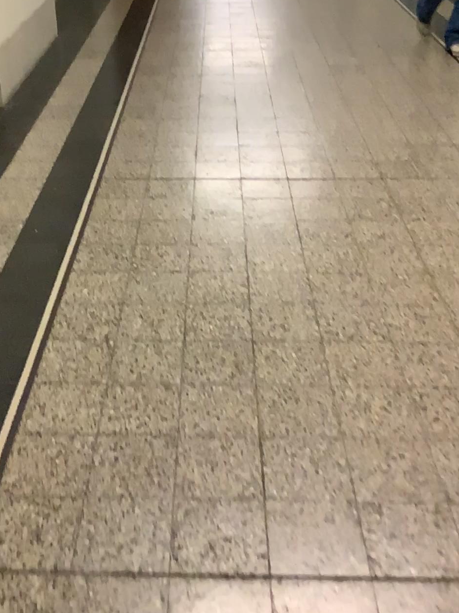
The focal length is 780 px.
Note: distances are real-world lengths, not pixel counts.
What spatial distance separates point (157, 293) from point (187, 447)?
0.71 m

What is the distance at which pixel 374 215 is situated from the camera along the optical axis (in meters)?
3.03

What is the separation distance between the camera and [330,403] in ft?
6.81

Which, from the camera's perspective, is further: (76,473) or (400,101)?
(400,101)

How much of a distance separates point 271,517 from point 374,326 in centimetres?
83

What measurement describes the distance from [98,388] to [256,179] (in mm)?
1502

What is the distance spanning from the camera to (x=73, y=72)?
15.1ft

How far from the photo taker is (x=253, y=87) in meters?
4.40

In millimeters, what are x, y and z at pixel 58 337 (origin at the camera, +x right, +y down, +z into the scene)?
(-506, 91, 2304)

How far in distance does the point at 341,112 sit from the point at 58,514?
9.56 ft

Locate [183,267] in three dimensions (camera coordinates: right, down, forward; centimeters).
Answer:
(-16, -13, 265)

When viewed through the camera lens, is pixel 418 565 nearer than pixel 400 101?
Yes

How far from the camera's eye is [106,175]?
331 centimetres

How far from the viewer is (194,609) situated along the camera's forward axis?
1.55 m

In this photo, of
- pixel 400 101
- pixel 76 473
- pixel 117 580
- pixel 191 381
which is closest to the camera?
pixel 117 580

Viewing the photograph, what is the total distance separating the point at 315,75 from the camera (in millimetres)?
4590

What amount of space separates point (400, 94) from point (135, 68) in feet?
5.17

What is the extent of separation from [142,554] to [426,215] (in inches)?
74.3

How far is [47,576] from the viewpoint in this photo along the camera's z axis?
5.25ft

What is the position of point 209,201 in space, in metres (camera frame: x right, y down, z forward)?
(-0.08, -0.42, 3.11)

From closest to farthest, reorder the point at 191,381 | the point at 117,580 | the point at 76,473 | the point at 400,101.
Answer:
the point at 117,580
the point at 76,473
the point at 191,381
the point at 400,101

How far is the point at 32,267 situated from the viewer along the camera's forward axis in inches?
104
